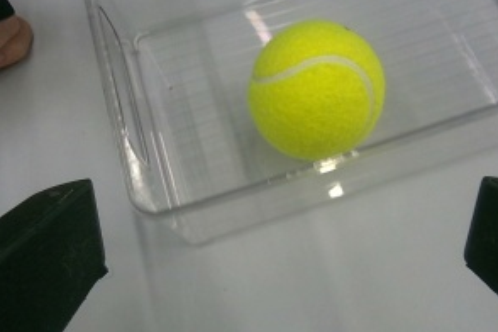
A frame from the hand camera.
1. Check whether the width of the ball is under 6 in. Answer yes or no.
yes
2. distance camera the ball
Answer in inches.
6.5
